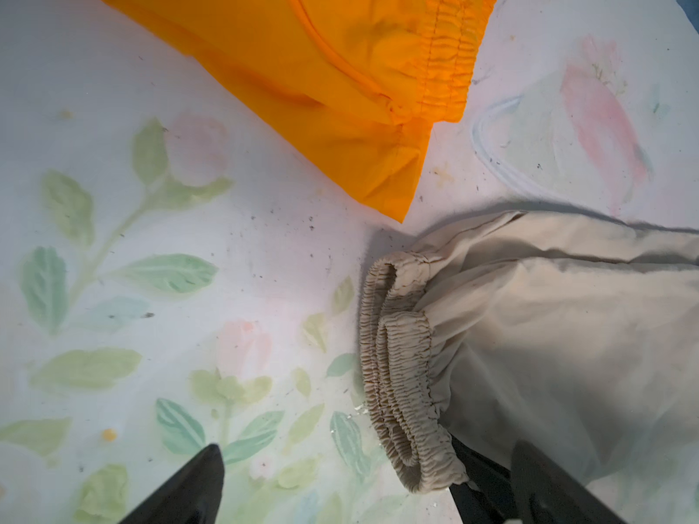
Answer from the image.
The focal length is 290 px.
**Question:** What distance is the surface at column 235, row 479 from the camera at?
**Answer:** Roughly 21.9 cm.

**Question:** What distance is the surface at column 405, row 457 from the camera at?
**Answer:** Roughly 20.9 cm.

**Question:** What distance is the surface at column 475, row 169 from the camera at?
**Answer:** Roughly 27.9 cm.

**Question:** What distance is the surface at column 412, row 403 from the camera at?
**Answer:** Roughly 21.3 cm.

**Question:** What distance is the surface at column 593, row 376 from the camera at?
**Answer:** Roughly 31.7 cm.

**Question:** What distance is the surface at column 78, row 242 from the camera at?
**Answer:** Roughly 19.2 cm.

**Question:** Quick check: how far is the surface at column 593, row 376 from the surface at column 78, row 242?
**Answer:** About 48.4 cm, straight-line.

